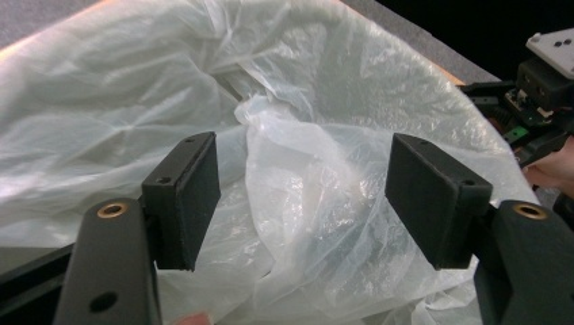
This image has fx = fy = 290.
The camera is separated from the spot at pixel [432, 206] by 0.085 meters.
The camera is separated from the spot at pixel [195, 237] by 0.087 meters.
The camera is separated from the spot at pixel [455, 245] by 0.079 meters.
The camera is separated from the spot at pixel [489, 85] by 0.285 meters.
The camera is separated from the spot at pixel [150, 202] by 0.075 meters.
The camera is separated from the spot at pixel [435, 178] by 0.083 meters.
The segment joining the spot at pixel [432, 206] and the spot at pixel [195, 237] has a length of 0.070 meters.
